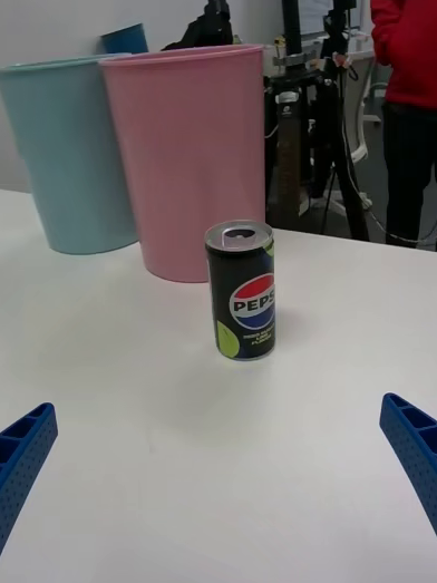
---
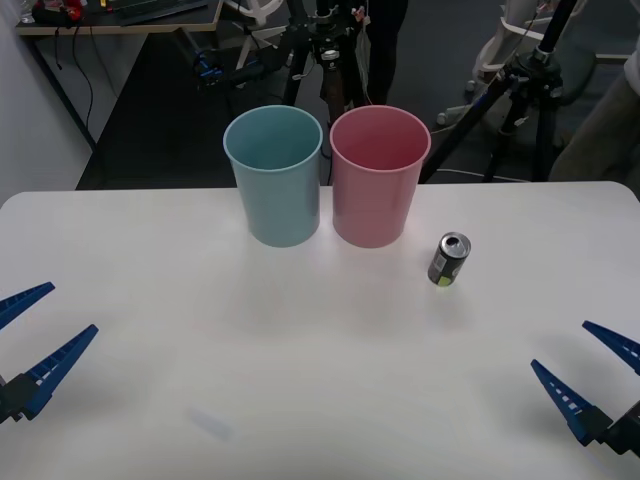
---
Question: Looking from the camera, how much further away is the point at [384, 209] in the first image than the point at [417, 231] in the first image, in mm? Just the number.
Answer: 881

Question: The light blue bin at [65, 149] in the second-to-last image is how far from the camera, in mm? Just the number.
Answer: 490

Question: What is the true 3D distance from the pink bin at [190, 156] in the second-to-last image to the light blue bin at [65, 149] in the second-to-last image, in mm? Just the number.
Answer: 174

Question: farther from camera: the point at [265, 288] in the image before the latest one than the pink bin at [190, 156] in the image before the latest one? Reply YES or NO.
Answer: NO.

